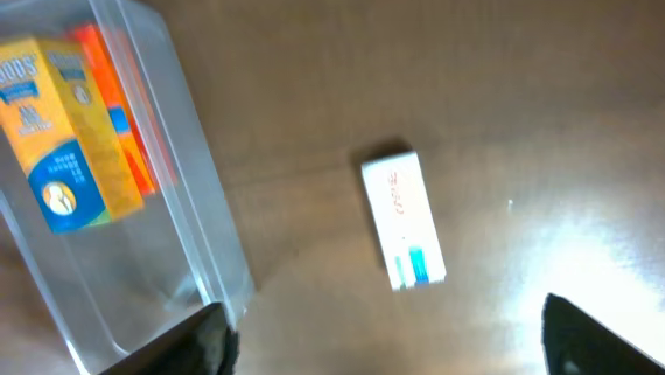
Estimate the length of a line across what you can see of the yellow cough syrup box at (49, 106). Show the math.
True span: about 14.1 cm
Edge pixels: (23, 39), (96, 223)
Apparent span = sqrt((96 - 23)^2 + (223 - 39)^2) = 198 px
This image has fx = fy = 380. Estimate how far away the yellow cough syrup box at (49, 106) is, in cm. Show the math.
Depth = focal length * true span / apparent span = 380 * 14.1 / 198 = 27.1 cm
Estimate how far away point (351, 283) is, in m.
0.392
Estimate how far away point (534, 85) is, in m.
0.340
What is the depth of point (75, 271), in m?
0.325
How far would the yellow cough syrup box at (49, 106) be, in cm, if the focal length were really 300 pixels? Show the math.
Depth = focal length * true span / apparent span = 300 * 14.1 / 198 = 21.4 cm
